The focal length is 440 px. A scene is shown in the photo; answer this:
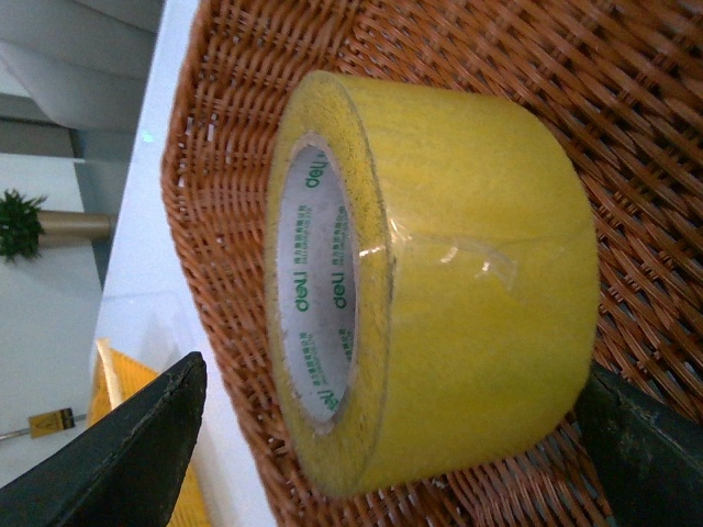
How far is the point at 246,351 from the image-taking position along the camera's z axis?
209mm

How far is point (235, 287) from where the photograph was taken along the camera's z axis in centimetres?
22.8

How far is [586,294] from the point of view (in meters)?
0.080

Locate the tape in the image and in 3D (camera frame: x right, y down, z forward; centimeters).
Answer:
[461, 276], at (1.8, 0.1, 7.3)

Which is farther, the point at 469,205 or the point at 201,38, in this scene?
the point at 201,38

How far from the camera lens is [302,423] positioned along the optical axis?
0.402ft

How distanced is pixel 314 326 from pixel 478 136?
0.083m

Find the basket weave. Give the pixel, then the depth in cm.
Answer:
(241, 88), 21.6 cm

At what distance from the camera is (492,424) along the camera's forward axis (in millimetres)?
81

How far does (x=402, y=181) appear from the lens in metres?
0.075

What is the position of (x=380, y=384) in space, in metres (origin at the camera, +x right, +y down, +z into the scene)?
(0.005, 0.020, 0.076)

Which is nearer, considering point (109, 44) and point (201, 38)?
point (201, 38)

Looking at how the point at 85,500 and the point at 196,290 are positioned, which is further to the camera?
the point at 196,290

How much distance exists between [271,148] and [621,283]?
18.2cm

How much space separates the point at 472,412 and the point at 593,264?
0.117 feet

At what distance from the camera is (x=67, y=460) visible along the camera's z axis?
66 millimetres

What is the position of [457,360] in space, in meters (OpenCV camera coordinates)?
(0.018, 0.016, 0.074)

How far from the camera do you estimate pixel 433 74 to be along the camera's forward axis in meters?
0.170

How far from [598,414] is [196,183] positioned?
219 millimetres
